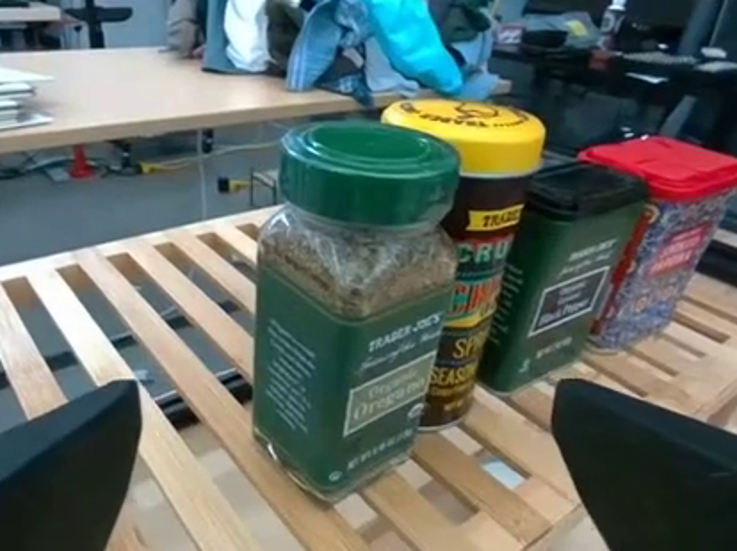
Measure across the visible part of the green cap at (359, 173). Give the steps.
True size ≈ 4.1 cm
Opposite edges: (280, 173), (456, 173)
Size in the image = 456 - 280 = 176 px
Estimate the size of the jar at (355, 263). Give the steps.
True size ≈ 11.1 cm
Opposite edges: (348, 493), (360, 122)
Size in the image = sqrt((360 - 348)^2 + (493 - 122)^2) = 371 px
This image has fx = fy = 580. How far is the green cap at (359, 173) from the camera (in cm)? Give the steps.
Distance = focal length * true size / size in the image = 580 * 4.1 / 176 = 13.5 cm
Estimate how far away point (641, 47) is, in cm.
188.4
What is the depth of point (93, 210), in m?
2.441
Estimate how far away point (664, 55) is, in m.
1.744
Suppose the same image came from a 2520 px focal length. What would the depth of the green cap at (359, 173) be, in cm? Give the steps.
Distance = focal length * true size / size in the image = 2520 * 4.1 / 176 = 58.7 cm
